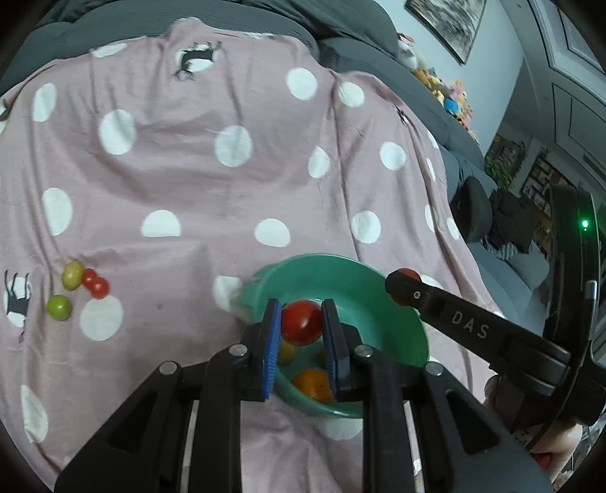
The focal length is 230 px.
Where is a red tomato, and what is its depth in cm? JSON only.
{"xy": [301, 322], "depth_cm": 11.4}
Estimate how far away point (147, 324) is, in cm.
22.5
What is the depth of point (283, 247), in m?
0.419
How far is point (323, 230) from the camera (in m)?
0.473
